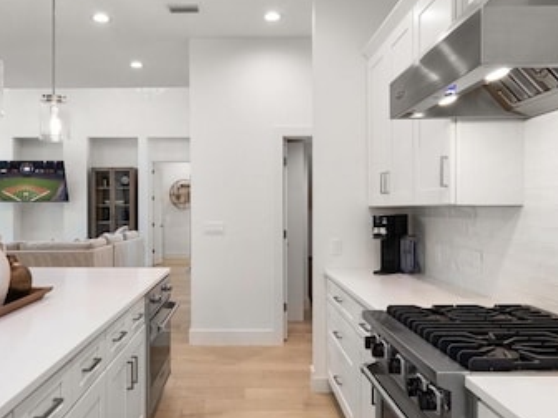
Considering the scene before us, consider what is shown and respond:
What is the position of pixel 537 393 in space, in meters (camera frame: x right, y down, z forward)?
(0.58, 0.42, 1.21)

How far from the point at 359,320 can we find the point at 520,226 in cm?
83

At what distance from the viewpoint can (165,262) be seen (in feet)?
40.3

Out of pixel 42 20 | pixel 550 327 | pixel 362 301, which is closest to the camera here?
pixel 550 327

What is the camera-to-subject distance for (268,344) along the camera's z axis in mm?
4927

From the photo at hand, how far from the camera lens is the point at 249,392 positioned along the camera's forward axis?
3676 millimetres

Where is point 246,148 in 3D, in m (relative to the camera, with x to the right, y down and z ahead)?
(-0.33, -0.59, 5.03)

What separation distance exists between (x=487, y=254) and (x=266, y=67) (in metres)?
3.16

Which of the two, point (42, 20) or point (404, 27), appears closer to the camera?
point (404, 27)

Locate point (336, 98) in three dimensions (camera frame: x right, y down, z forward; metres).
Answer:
(0.40, -0.79, 3.79)

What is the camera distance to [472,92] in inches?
88.1

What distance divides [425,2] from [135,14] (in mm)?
2787

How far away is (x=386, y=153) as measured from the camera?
3293 millimetres

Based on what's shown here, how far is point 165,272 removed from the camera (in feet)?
11.2

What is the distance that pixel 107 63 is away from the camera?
5.90m

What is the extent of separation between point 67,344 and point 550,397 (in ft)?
4.23

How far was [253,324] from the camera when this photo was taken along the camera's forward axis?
496cm

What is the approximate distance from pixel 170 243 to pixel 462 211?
36.9 ft

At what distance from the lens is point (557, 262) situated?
6.82 feet

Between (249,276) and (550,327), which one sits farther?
(249,276)

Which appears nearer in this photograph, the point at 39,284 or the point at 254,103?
the point at 39,284

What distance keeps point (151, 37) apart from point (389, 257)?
3.21 meters

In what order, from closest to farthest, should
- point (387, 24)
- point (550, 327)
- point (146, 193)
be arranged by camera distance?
point (550, 327) < point (387, 24) < point (146, 193)
